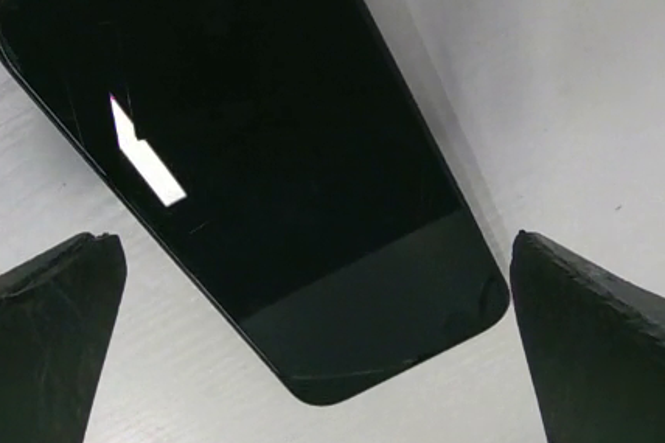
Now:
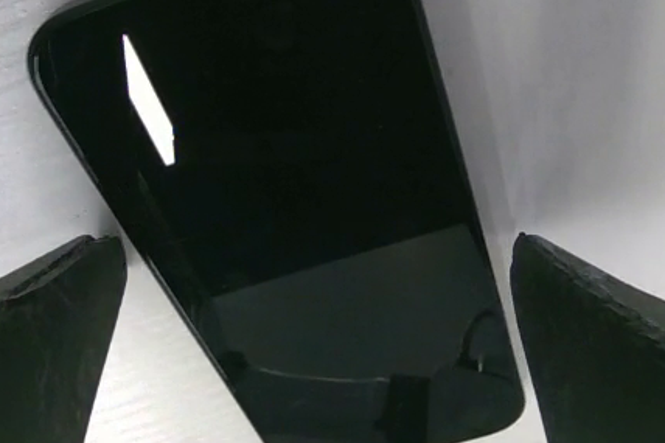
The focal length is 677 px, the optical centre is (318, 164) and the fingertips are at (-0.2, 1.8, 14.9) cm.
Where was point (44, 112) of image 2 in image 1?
[17, 88]
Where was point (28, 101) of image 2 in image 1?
[1, 81]
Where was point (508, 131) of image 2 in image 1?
[440, 50]
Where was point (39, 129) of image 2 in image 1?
[16, 107]
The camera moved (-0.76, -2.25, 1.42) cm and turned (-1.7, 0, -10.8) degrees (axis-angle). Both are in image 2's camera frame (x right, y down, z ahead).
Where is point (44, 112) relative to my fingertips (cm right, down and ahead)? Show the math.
Match in image 1: (17, 88)
Lens distortion: small
With the camera's turn undone = (17, 88) rotated by (1.7, 0, 10.8) degrees = (37, 12)
Disparity in y = 12 - 112 = -100 px
Pixels from centre = 12 - 164 = -152 px
Depth = (focal length · move down - pixels from centre · move ahead) / disparity = (677 · (-2.25) - (-152) · 1.42) / (-100) = (-1523.25 - (-215.84)) / (-100) = -1307.41 / (-100) = 13.1 cm
Right of the camera = (x - centre x) · depth / focal length = (44 - 318) · 13.1 / 677 = -5.3 cm
Down from the camera = (y - centre y) · depth / focal length = (112 - 164) · 13.1 / 677 = -1.0 cm
From the fingertips = (right, down, depth) - fingertips = (-5.3, -1.0, 13.1) - (-0.2, 1.8, 14.9) = (-5.1, -2.8, -1.8) cm
Between the fingers? no
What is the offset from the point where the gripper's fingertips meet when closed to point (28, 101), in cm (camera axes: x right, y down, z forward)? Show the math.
Match in image 1: (1, 81)
Lens distortion: small
With the camera's turn undone = (1, 81) rotated by (1.7, 0, 10.8) degrees = (22, 2)
Disparity in y = 2 - 101 = -99 px
Pixels from centre = 2 - 164 = -162 px
Depth = (focal length · move down - pixels from centre · move ahead) / disparity = (677 · (-2.25) - (-162) · 1.42) / (-99) = (-1523.25 - (-230.04)) / (-99) = -1293.21 / (-99) = 13.1 cm
Right of the camera = (x - centre x) · depth / focal length = (28 - 318) · 13.1 / 677 = -5.6 cm
Down from the camera = (y - centre y) · depth / focal length = (101 - 164) · 13.1 / 677 = -1.2 cm
From the fingertips = (right, down, depth) - fingertips = (-5.6, -1.2, 13.1) - (-0.2, 1.8, 14.9) = (-5.4, -3.0, -1.8) cm
Between the fingers? no
